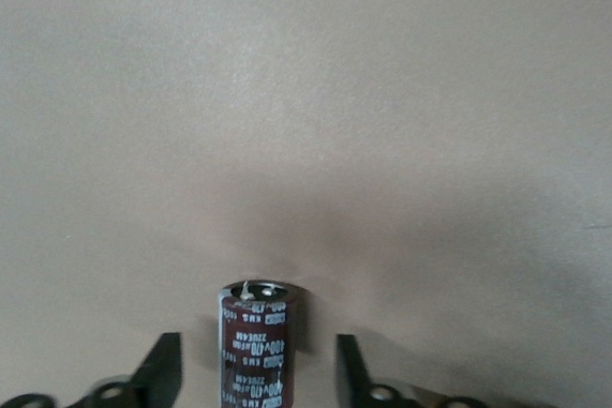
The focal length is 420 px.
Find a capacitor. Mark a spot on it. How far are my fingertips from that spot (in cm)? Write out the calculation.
Where the fingertips would meet: pixel (257, 368), depth ~ 16.4 cm
Capacitor: pixel (256, 335), depth ~ 14.4 cm
Ahead = object depth - fingertip depth = 14.4 - 16.4 = -2.0 cm
Right of the fingertips ~ 0.1 cm
Down from the fingertips ~ -1.9 cm
Total distance = sqrt(ahead**2 + right**2 + down**2) = sqrt((-2.0)**2 + 0.1**2 + (-1.9)**2) = 2.8 cm
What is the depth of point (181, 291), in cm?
17.9
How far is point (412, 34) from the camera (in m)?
0.149
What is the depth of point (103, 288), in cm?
18.5
